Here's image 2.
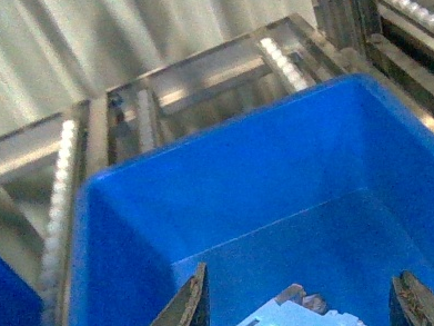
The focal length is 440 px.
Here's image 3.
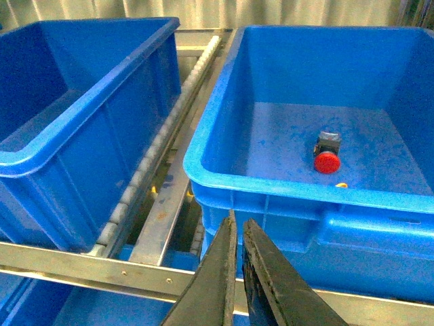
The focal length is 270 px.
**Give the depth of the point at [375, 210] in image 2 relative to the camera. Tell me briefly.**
57.1 centimeters from the camera.

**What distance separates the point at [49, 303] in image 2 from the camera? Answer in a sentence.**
The depth is 61.0 centimeters.

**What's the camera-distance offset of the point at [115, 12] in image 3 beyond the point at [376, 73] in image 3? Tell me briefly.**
Looks like 57.0 centimeters.

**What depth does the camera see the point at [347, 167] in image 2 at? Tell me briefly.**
Roughly 59.4 centimeters from the viewpoint.

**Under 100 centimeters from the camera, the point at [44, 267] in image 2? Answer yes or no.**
yes

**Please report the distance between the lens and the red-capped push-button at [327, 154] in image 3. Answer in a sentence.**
The depth is 43.3 centimeters.

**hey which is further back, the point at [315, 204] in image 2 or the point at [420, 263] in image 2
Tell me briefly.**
The point at [315, 204] in image 2, I'd say.

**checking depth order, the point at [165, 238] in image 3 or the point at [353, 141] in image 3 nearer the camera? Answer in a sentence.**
The point at [165, 238] in image 3 is nearer the lens.

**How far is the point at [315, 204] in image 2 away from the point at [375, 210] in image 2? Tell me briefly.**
Close to 8.4 centimeters.

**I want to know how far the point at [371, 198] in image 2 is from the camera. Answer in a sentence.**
The depth is 59.6 centimeters.

